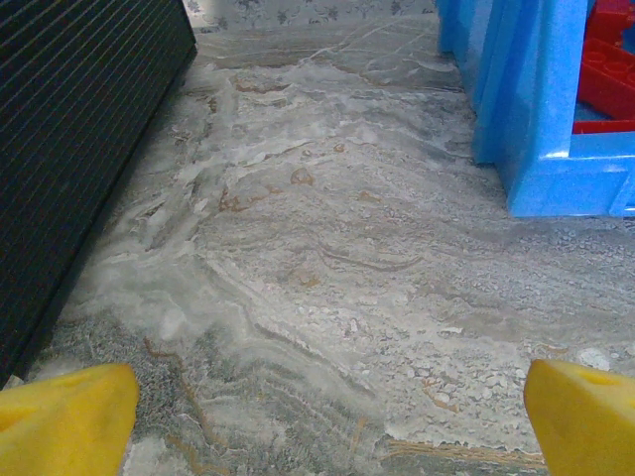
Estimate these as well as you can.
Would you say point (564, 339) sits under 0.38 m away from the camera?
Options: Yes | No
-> Yes
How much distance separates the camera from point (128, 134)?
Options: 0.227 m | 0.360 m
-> 0.227 m
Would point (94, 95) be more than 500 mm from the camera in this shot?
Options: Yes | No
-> No
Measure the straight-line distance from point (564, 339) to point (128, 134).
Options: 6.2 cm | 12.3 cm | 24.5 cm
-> 24.5 cm
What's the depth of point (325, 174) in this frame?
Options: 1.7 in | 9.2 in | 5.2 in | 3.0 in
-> 9.2 in
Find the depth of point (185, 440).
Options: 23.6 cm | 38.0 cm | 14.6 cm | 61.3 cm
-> 14.6 cm
